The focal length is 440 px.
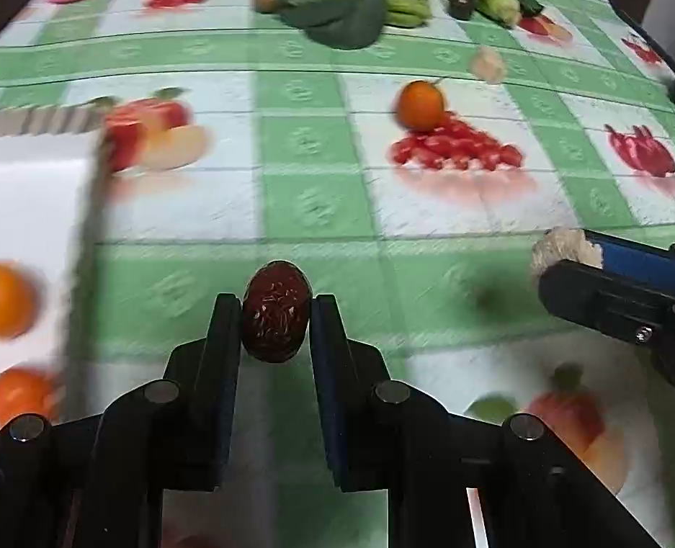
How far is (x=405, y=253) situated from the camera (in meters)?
0.217

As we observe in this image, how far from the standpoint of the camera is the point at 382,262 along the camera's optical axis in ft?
0.697

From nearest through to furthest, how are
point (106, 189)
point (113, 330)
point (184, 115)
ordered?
point (113, 330) → point (106, 189) → point (184, 115)

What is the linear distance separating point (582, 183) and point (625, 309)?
0.192m

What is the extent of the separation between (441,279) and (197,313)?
0.377 ft

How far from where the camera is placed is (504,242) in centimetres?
23.0

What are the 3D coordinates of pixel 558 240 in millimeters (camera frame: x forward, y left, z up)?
(134, -73, 9)

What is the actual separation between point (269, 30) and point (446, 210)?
0.669ft

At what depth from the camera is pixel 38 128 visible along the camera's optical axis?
187 millimetres

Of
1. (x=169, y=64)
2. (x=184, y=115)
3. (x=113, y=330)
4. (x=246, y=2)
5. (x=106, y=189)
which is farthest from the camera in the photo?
(x=246, y=2)

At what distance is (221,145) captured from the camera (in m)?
0.236

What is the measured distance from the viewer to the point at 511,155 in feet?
0.878

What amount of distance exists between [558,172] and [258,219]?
0.655ft

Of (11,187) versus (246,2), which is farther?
(246,2)

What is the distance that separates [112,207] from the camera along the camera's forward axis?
204 mm

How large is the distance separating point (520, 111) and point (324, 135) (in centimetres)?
15.8

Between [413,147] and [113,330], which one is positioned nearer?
[113,330]

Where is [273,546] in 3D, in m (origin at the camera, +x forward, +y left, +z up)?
(0.140, 0.019, -0.101)

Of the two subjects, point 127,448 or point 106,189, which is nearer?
point 127,448

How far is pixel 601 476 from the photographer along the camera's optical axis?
0.548 ft

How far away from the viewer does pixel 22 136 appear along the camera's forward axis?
0.613 ft

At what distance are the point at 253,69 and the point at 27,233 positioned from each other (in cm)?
18.5

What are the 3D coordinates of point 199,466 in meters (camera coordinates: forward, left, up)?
(0.072, 0.023, -0.035)
